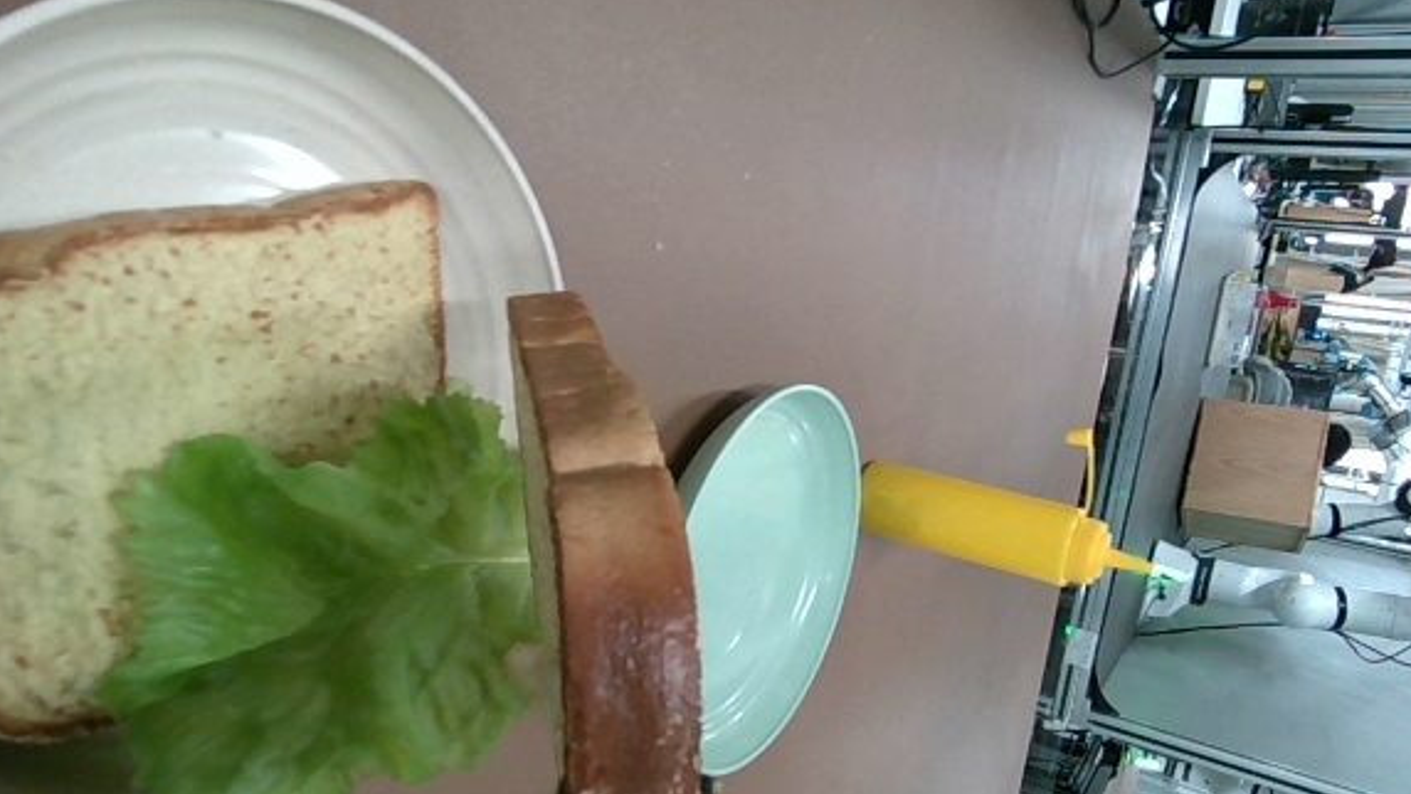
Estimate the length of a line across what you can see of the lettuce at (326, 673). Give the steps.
Actual span: about 7.5 cm
Edge pixels: (288, 467), (348, 792)
Apparent span = sqrt((348 - 288)^2 + (792 - 467)^2) = 330 px
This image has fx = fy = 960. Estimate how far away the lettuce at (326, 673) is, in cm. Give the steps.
Distance = focal length * actual span / apparent span = 960 * 7.5 / 330 = 21.8 cm
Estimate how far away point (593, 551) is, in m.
0.13
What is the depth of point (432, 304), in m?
0.27
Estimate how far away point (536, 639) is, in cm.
21.6
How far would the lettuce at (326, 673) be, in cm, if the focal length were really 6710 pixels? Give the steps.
Distance = focal length * actual span / apparent span = 6710 * 7.5 / 330 = 152.5 cm
